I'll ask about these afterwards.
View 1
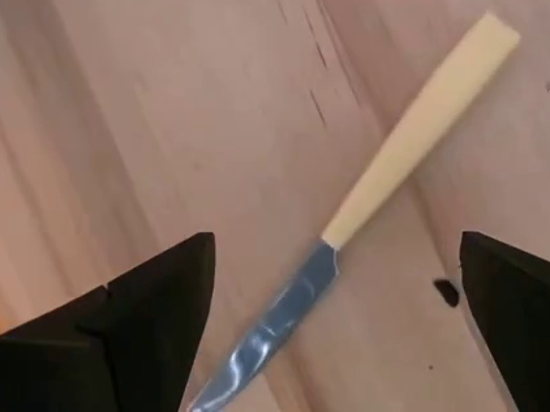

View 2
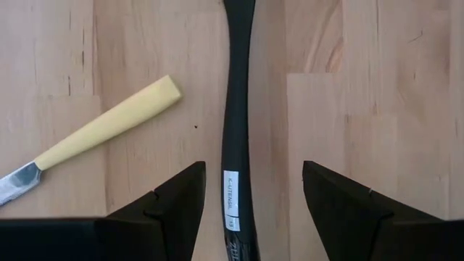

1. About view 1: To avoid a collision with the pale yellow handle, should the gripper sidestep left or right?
Left.
